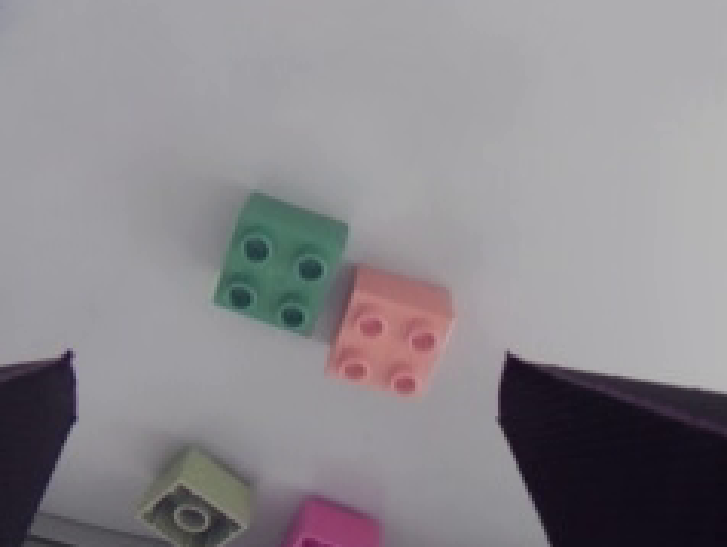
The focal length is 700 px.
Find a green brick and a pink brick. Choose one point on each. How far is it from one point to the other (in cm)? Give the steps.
Green brick: at (285, 245), depth ~ 19.5 cm
Pink brick: at (395, 328), depth ~ 19.9 cm
Difference in the image plane ~ 4.0 cm
Depth difference = 19.9 - 19.5 = 0.4 cm
Distance = sqrt(difference in the image plane**2 + depth difference**2) = sqrt(4.0**2 + 0.4**2) = 4.0 cm
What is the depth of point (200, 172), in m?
0.213
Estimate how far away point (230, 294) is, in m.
0.202
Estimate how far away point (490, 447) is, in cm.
23.2
